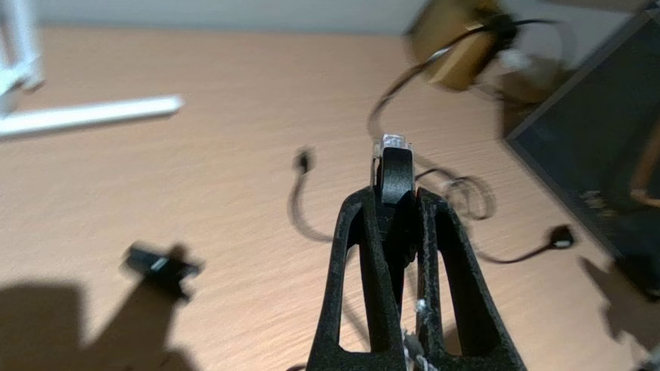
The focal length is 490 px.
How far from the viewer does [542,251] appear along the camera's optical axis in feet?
2.15

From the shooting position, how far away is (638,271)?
66.5 cm

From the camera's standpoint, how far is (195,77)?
0.60 metres

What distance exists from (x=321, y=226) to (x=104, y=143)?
0.748 feet

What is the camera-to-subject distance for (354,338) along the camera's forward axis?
1.461 feet

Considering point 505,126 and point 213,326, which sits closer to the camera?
point 213,326

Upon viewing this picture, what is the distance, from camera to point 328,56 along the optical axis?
28.57 inches

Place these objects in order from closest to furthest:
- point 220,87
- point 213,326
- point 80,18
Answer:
point 213,326, point 80,18, point 220,87

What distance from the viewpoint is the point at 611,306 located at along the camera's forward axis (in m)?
0.64

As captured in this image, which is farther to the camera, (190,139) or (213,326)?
(190,139)

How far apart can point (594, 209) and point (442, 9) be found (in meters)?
0.36

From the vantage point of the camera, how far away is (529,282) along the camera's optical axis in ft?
2.00

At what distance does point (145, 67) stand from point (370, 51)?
341 mm

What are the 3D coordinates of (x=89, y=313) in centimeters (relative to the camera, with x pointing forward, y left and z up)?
(38.1, 18.6, -9.9)

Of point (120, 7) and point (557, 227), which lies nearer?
point (120, 7)

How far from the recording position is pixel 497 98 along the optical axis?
825mm

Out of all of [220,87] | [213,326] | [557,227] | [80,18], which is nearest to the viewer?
[213,326]

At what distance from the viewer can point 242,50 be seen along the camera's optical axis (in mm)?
655

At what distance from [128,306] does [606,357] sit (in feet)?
1.79

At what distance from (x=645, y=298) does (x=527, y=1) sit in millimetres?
540

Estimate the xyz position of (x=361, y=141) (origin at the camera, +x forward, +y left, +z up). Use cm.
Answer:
(65.0, -4.1, 5.5)

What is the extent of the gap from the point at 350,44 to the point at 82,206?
462 millimetres

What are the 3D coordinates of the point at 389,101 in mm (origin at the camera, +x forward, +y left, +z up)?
(721, -84, 117)
